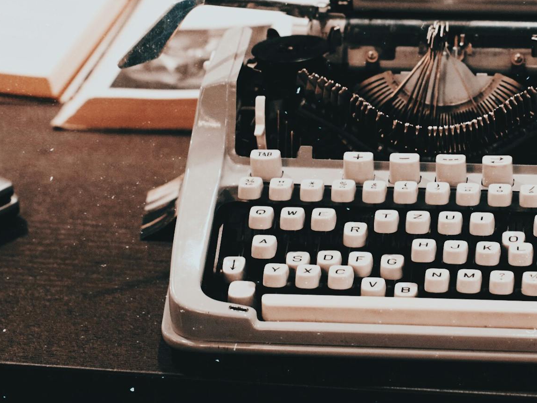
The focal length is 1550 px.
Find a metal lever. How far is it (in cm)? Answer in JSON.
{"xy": [191, 3], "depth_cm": 101.0}
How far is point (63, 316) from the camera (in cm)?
95.0
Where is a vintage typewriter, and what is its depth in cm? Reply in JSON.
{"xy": [454, 158], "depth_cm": 94.1}
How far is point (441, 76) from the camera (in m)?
0.988
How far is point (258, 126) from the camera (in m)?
0.969
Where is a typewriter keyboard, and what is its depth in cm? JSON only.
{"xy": [420, 250], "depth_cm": 90.9}
